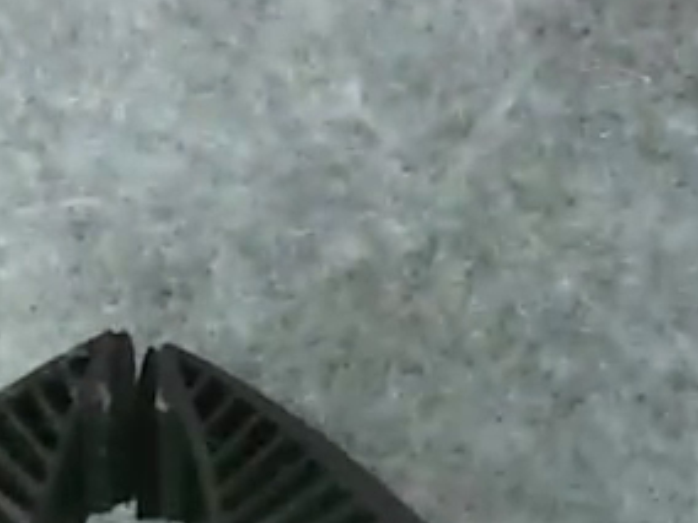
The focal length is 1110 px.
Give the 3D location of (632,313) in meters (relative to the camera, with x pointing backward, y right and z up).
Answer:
(-0.144, 0.035, -0.006)

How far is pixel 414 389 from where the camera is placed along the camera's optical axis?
0.140 metres

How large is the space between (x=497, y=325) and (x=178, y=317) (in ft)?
0.131

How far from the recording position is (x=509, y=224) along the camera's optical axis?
14.3 cm

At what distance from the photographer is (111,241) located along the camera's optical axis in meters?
0.137

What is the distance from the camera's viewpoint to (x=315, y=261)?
0.459 ft

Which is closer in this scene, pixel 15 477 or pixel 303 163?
pixel 15 477

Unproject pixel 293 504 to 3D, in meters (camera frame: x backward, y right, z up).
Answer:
(-0.105, -0.005, -0.023)

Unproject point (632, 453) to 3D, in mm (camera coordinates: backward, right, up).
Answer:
(-143, 35, -23)

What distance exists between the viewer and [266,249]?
0.139 metres

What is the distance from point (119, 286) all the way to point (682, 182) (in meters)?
0.073

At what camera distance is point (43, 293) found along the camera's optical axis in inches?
5.35

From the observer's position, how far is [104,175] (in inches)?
5.43

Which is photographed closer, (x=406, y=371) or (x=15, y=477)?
(x=15, y=477)

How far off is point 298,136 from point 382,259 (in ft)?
0.062

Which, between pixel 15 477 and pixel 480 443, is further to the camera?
pixel 480 443

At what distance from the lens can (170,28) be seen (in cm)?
14.0

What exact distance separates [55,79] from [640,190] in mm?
76

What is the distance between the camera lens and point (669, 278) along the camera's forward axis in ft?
0.476

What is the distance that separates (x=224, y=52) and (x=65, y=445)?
5.7 centimetres

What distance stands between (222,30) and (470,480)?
0.064m
